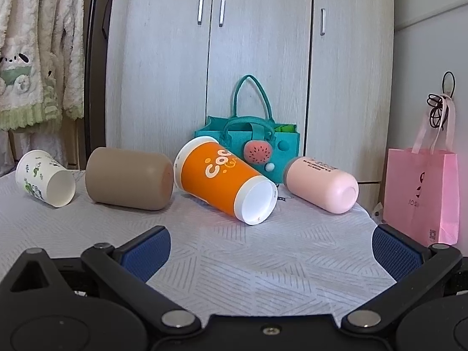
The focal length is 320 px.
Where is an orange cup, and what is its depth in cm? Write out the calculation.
Position in the image: (206, 170)
Opposite edges: (212, 205), (238, 157)
Size in pixels = √((238 - 212)² + (205 - 157)²) = 55 px
Actual size ≈ 6.8 cm
Depth = focal length × actual size / size in pixels = 320 × 6.8 / 55 = 39.6 cm
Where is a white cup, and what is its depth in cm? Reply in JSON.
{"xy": [42, 178], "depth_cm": 32.7}
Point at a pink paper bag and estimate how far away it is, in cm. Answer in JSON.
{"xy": [422, 179], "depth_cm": 86.2}
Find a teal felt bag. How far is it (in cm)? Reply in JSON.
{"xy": [271, 143], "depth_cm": 87.4}
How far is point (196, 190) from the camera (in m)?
0.402
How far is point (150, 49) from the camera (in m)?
0.941
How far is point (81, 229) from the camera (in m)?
0.303
